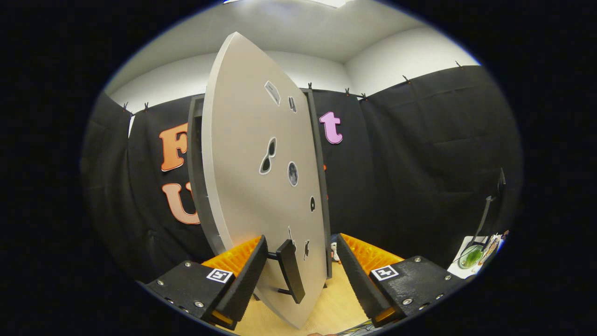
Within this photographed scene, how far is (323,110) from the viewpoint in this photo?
92.9cm

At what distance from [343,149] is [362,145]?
0.187m

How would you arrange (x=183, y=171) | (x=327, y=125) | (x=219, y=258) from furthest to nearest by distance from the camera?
(x=327, y=125) → (x=183, y=171) → (x=219, y=258)

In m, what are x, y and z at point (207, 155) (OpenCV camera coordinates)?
(-0.081, -0.019, 0.112)

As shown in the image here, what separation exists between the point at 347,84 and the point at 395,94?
796 mm

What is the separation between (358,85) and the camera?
1365mm

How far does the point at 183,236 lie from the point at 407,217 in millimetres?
1490

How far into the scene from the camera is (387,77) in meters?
1.002

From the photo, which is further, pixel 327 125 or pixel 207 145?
pixel 327 125

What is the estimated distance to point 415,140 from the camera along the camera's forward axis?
80.1 cm

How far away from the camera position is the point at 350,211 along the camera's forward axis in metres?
0.983

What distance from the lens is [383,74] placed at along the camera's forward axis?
1023mm

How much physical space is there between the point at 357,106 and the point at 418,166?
0.699 m

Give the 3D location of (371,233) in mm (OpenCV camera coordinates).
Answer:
(558, 550, 1057)

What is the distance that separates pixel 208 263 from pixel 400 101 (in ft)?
4.198

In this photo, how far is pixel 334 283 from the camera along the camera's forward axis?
1.383 feet

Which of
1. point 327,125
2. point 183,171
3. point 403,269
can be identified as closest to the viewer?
point 403,269

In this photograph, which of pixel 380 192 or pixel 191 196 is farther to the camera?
pixel 380 192

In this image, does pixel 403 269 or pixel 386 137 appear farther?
pixel 386 137

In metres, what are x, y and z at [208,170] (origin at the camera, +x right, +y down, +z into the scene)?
(-0.080, -0.004, 0.113)

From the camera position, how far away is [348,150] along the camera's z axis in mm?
1000

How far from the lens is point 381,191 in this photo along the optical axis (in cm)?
107.0

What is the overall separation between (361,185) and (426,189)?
18.91 inches
